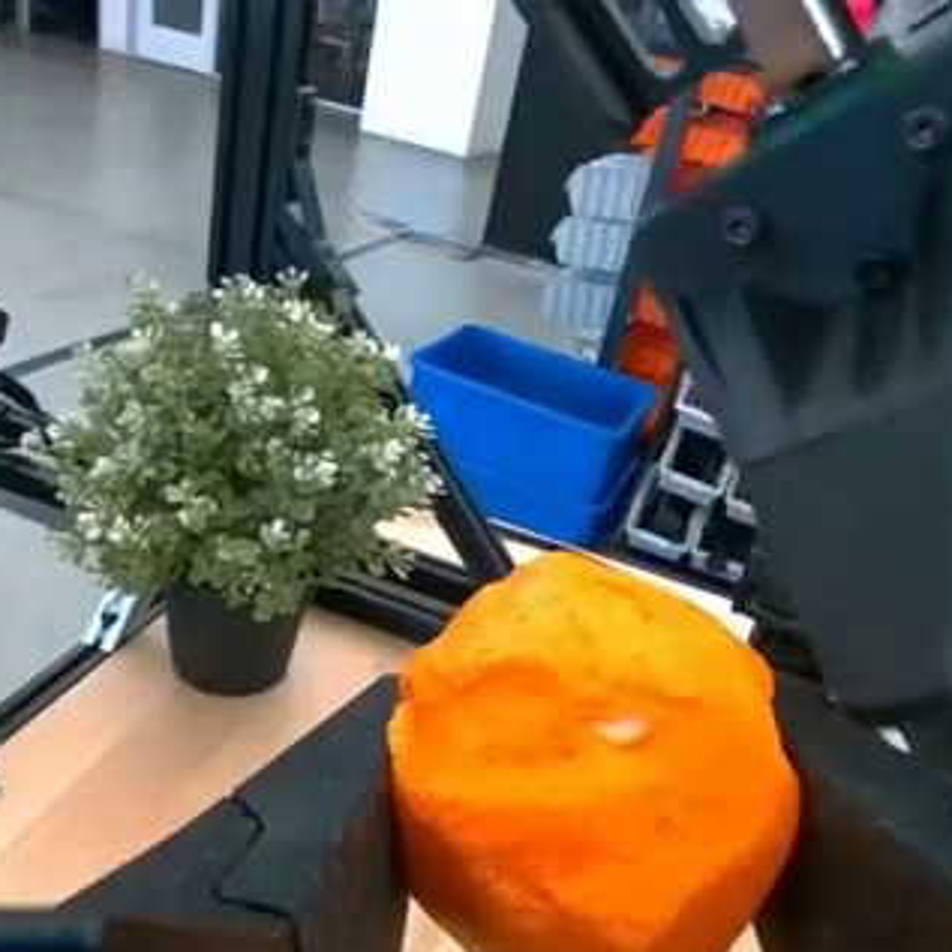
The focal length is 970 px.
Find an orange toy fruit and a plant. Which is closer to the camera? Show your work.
Orange toy fruit: pixel (599, 800), depth ≈ 7.9 cm
Plant: pixel (238, 460), depth ≈ 42.5 cm
Compare the depths: 7.9 < 42.5
Closer: orange toy fruit
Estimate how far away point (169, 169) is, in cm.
486.1
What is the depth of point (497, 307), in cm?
405.4
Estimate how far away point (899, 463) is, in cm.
10.6
